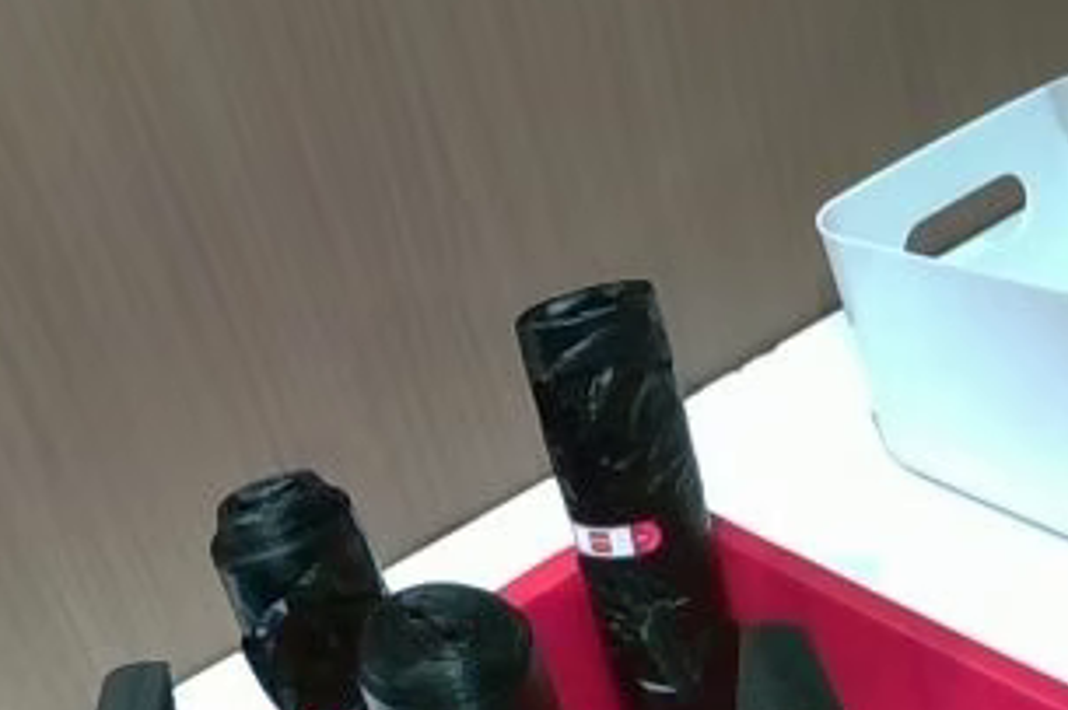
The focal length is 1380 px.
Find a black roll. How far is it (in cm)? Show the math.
Location: (593, 344)
Opposite edges: (579, 554), (708, 522)
Apparent span = √((708 − 579)² + (554 − 522)²) = 133 px
True span ≈ 4.3 cm
Distance from the camera = focal length × true span ÷ apparent span = 1380 × 4.3 ÷ 133 = 44.6 cm
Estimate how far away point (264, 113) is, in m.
0.573
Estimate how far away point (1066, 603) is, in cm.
48.8
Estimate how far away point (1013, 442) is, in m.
0.516
